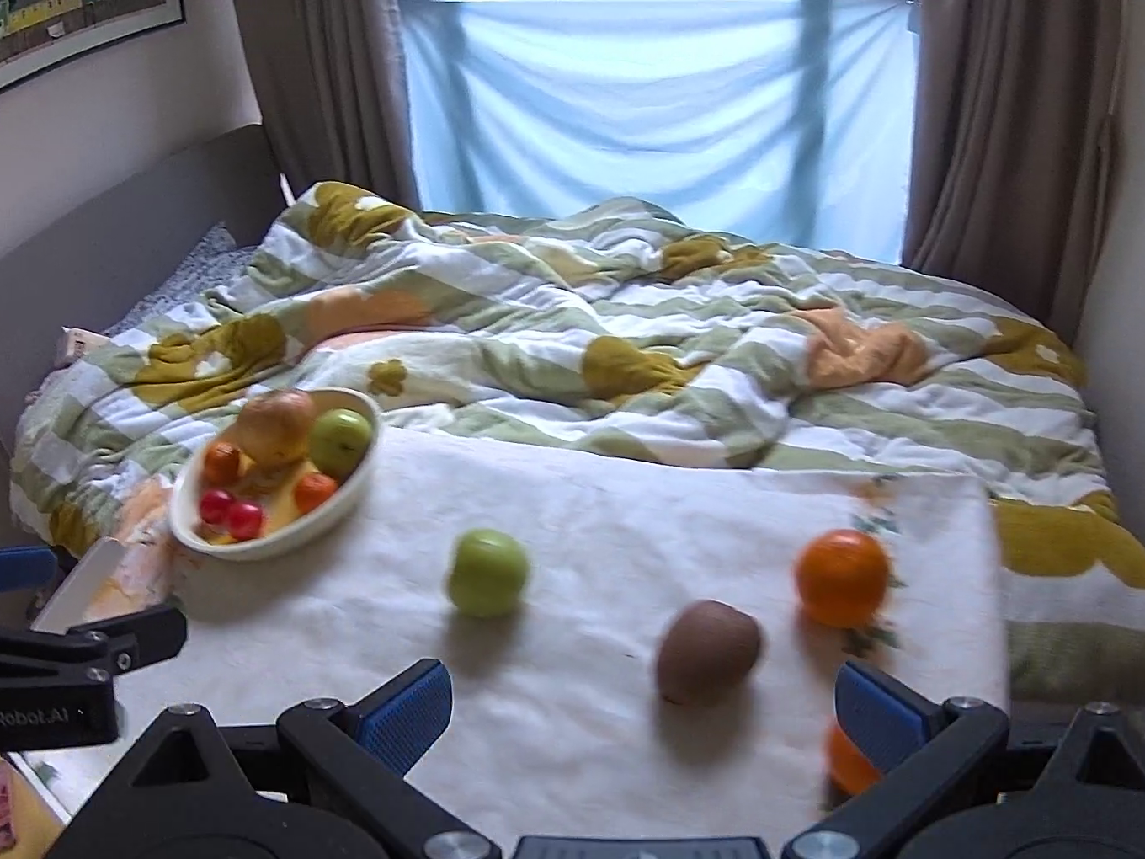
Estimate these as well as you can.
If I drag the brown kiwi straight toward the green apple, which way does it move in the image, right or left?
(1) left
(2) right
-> (1) left
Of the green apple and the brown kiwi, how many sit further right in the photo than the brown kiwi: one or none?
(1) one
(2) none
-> (2) none
